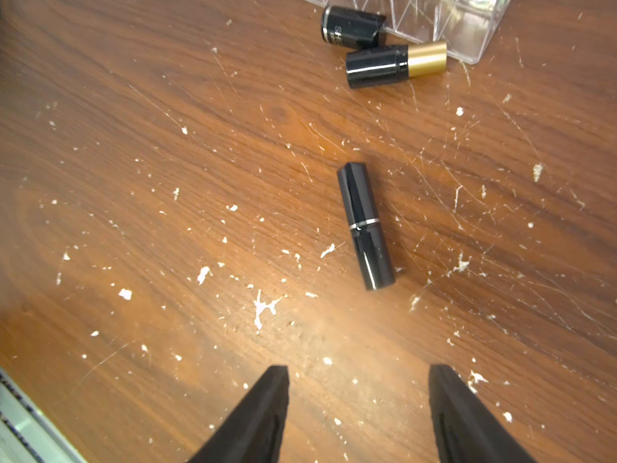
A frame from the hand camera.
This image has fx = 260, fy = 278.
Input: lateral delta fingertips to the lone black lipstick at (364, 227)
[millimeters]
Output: Right by 11 mm.
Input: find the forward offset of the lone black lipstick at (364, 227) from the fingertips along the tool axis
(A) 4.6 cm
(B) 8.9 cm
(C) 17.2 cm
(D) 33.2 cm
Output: B
